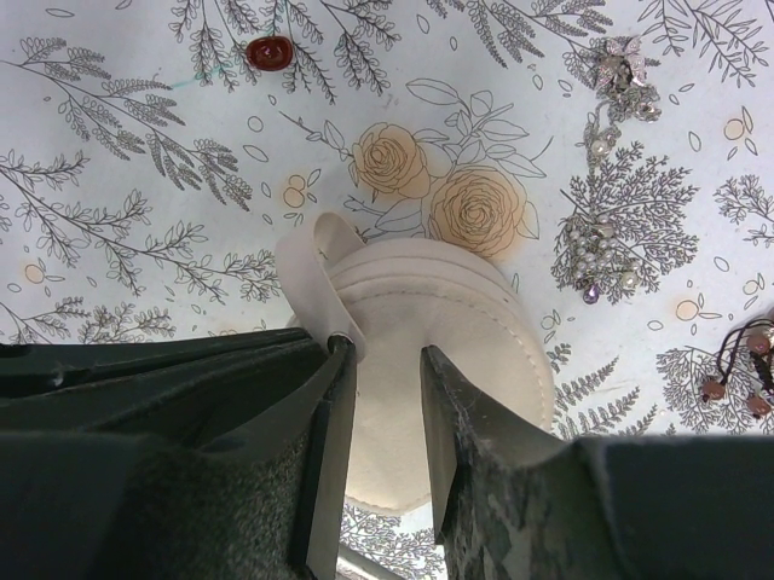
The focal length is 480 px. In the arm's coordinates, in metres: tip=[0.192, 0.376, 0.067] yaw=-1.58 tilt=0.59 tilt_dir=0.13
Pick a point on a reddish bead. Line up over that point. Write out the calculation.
Reddish bead: at (270, 53)
Going straight down, the gripper lands at: (390, 349)
Offset right in the image ≈ -0.049 m
Offset up in the image ≈ 0.098 m
Image right, in the arm's axes = (cos(yaw), sin(yaw)) = (cos(-1.58), sin(-1.58)) = (-0.009, -1.000)
Image up, in the arm's axes = (-sin(yaw), cos(yaw)) = (1.000, -0.009)
Move = offset right · image right + offset up · image up = -0.049 · (-0.009, -1.000) + 0.098 · (1.000, -0.009) = (0.098, 0.048) m
Target = tip + move = (0.192, 0.376) + (0.098, 0.048) = (0.290, 0.424) m
Length of the move = √(0.098² + 0.048²) = 0.109 m
Lined up before moving (within 0.02 m)? 0.109 ≥ 0.02, so no
